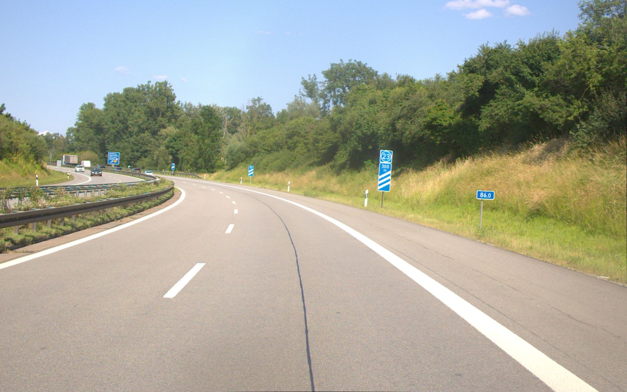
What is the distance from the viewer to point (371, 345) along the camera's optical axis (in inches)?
406

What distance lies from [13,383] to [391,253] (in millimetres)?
15063

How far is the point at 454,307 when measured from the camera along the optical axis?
13.4 m

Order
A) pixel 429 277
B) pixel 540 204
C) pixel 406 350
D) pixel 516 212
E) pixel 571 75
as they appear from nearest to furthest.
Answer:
pixel 406 350
pixel 429 277
pixel 540 204
pixel 516 212
pixel 571 75

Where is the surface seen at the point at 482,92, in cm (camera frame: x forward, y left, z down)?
(6319, -966, -556)

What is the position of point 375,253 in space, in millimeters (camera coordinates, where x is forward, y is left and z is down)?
(23178, -1325, 1259)

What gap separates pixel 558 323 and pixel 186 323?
398 centimetres

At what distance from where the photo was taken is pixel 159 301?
14289 millimetres

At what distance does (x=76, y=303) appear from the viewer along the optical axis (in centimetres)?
1404

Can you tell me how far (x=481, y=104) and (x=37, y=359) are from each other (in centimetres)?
5861

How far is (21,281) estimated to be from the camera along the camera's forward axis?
1688cm

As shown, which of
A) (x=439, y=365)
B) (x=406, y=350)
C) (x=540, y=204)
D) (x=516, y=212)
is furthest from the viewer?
(x=516, y=212)

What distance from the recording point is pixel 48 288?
628 inches

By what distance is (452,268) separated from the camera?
62.8ft

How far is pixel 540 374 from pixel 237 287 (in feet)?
25.4

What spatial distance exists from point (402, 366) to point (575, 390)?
5.18 ft

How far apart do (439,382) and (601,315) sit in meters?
4.64

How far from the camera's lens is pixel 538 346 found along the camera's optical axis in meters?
10.2

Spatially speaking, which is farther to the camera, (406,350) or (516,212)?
(516,212)

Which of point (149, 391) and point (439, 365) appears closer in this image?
point (149, 391)

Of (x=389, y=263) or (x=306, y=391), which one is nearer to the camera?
(x=306, y=391)

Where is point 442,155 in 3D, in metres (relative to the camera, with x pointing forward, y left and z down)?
(75.22, -8.79, -2.44)

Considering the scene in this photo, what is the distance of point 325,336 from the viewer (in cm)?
1098
